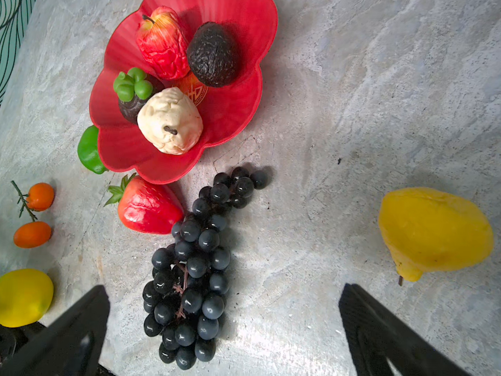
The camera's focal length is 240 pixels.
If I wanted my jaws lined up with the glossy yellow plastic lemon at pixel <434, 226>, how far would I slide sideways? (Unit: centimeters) right 12.1 centimeters
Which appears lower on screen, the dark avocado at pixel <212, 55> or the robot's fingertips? the robot's fingertips
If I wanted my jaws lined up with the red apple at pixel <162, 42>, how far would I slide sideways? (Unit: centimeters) left 6.6 centimeters
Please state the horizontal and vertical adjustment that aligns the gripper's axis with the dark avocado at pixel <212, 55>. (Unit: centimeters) left 0.8 centimeters, up 7.2 centimeters
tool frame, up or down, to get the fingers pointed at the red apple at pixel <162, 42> up
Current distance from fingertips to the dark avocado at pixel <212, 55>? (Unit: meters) 0.208 meters
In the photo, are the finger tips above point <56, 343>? yes
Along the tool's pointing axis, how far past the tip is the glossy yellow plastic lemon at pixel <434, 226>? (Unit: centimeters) 4.2 centimeters
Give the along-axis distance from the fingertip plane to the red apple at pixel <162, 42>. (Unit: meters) 0.232 meters
